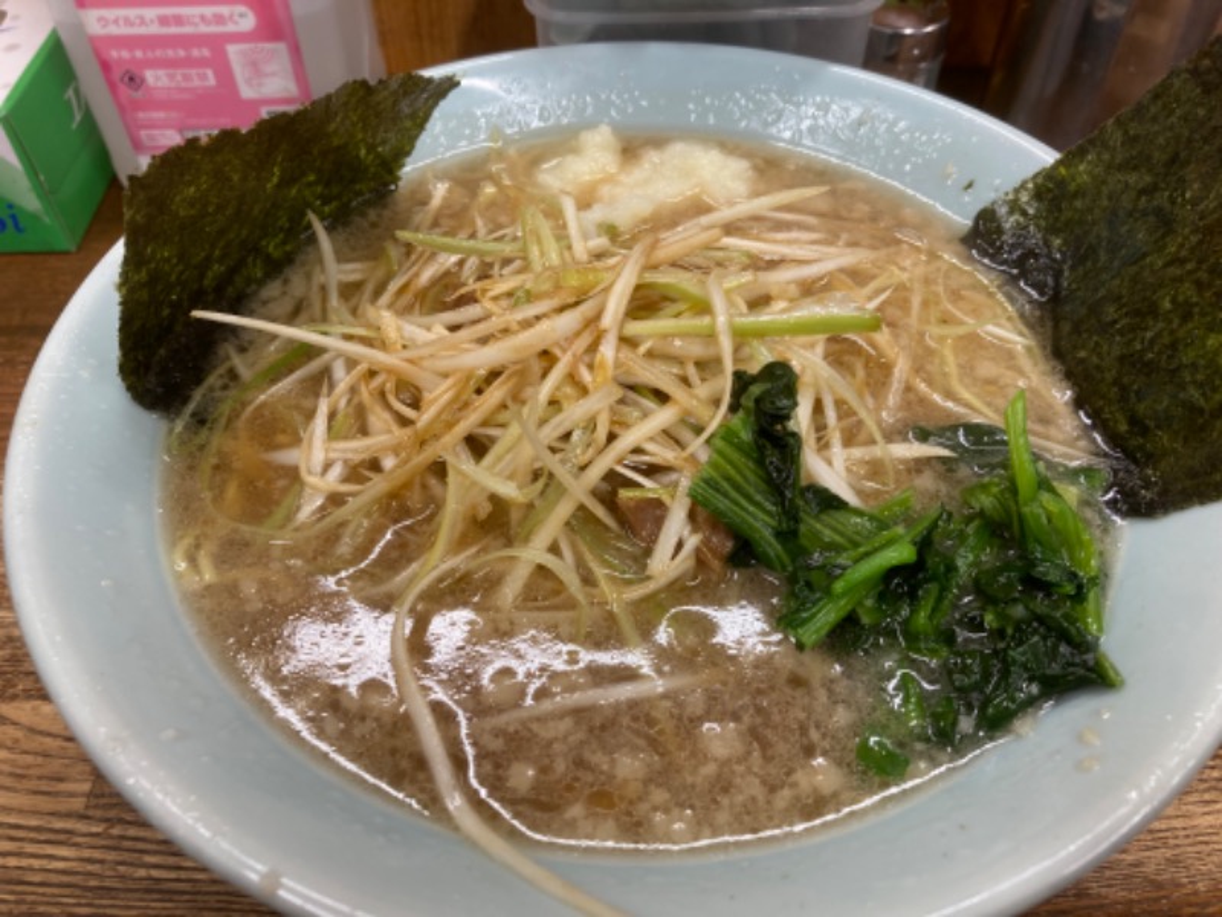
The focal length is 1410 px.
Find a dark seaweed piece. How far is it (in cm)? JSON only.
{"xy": [248, 217], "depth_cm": 28.4}
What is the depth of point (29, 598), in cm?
22.2
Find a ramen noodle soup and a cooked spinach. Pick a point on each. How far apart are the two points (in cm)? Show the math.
Ramen noodle soup: pixel (561, 473), depth ≈ 24.8 cm
Cooked spinach: pixel (923, 570), depth ≈ 24.1 cm
Offset across the image ≈ 6.4 cm
Depth offset = 24.8 − 24.1 = 0.7 cm
Total distance = √(offset across the image² + depth offset²) = √(6.4² + 0.7²) = 6.4 cm
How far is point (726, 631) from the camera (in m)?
0.24
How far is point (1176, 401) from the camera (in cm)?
25.3
